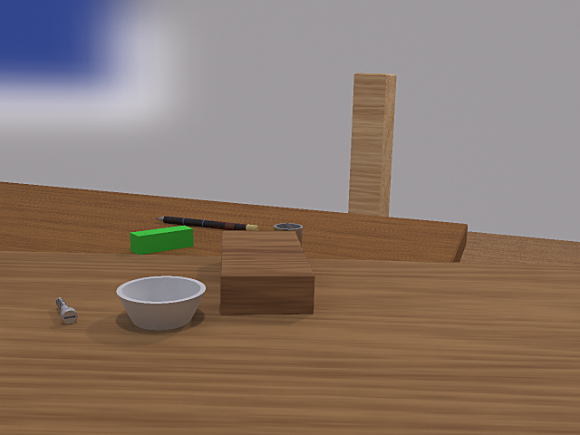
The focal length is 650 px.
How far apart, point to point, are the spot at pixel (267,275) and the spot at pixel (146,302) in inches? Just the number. 4
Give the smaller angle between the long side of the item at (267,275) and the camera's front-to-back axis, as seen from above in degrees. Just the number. 6
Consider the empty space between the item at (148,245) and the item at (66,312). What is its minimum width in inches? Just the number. 6
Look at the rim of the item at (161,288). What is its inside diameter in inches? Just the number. 2
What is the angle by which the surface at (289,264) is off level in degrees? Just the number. 0
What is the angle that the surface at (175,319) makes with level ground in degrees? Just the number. 64
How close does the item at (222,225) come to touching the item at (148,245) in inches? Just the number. 3
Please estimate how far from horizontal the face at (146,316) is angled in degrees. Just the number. 64
